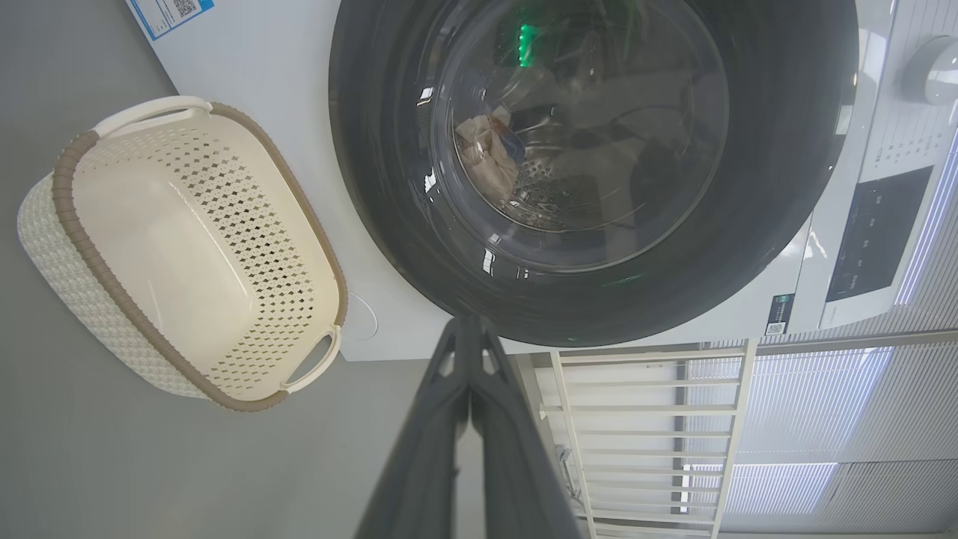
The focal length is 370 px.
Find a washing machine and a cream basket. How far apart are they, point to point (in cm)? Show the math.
Washing machine: pixel (617, 173), depth ~ 41.2 cm
Cream basket: pixel (174, 242), depth ~ 42.1 cm
Offset across the image ~ 51.8 cm
Depth offset = 42.1 - 41.2 = 0.9 cm
Straight-line distance = sqrt(offset across the image**2 + depth offset**2) = sqrt(51.8**2 + 0.9**2) = 51.8 cm
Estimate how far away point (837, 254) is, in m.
0.374
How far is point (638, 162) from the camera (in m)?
0.392
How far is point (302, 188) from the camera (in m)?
0.452
